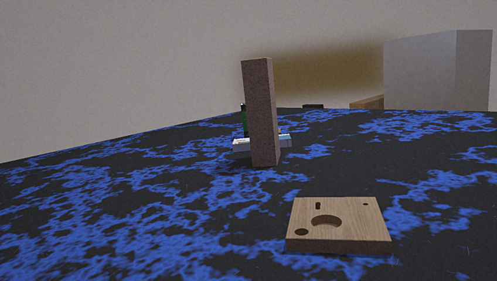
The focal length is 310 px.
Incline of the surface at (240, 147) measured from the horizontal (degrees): 90
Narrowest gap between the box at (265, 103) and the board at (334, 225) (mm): 167
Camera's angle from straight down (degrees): 77
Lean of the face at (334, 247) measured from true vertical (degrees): 0
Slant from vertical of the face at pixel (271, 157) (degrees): 0
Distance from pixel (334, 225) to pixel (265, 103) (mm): 253
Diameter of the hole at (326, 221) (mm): 30
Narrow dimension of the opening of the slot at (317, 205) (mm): 5
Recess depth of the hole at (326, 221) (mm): 9
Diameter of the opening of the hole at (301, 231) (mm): 13
